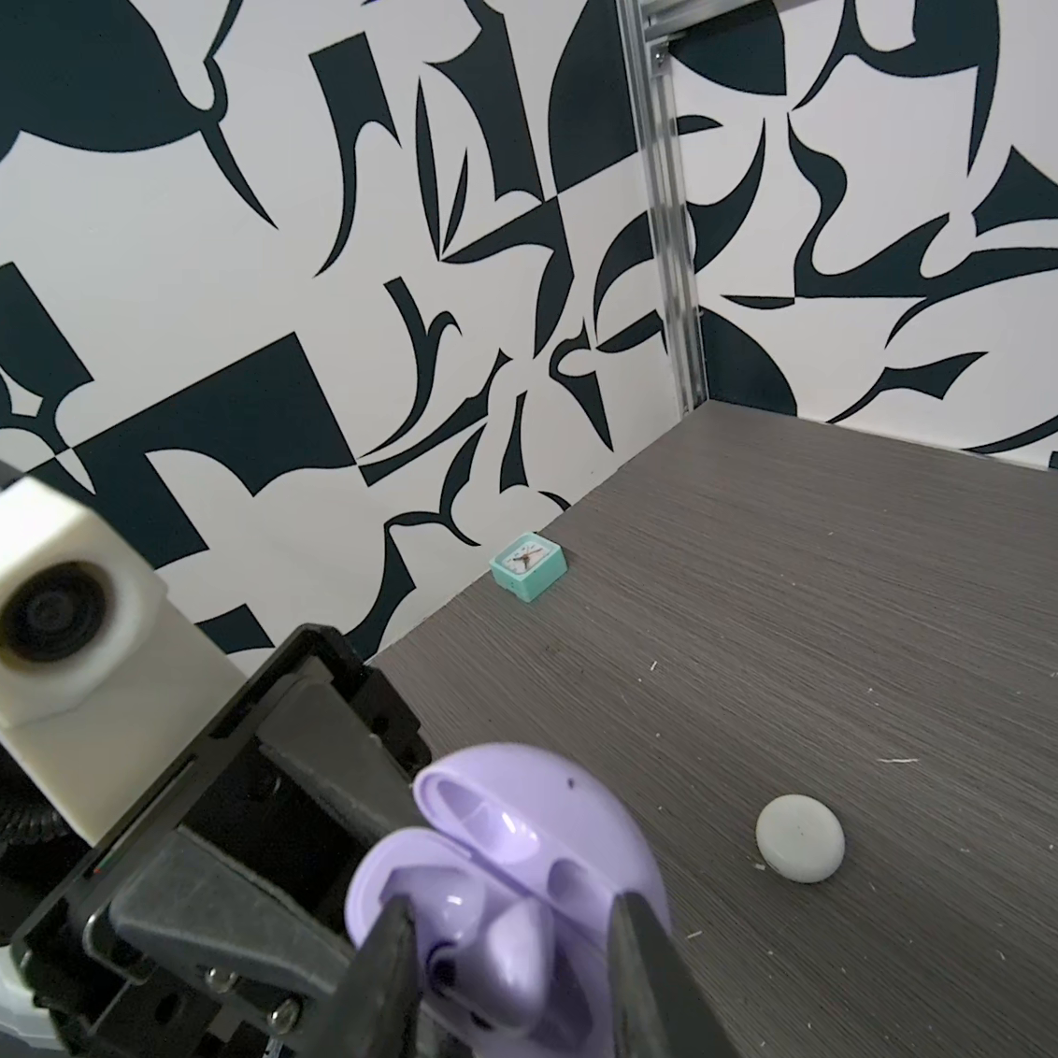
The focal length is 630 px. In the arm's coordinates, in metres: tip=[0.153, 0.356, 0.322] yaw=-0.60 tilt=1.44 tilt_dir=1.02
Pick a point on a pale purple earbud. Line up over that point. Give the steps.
Pale purple earbud: pixel (486, 970)
Where the gripper would land: (516, 937)
Offset right in the picture ≈ -0.005 m
Offset up in the picture ≈ -0.003 m
Picture right, in the arm's axes = (cos(yaw), sin(yaw)) = (cos(-0.60), sin(-0.60)) = (0.825, -0.565)
Picture up, in the arm's axes = (-sin(yaw), cos(yaw)) = (0.565, 0.825)
Move = offset right × picture right + offset up × picture up = -0.005 × (0.825, -0.565) + (-0.003) × (0.565, 0.825) = (-0.006, 0.000) m
Goal = tip + move = (0.153, 0.356) + (-0.006, 0.000) = (0.147, 0.356) m
Distance to move = √((-0.006)² + 0.000²) = 0.006 m
Lined up before moving (within 0.02 m)? 0.006 < 0.02, so yes
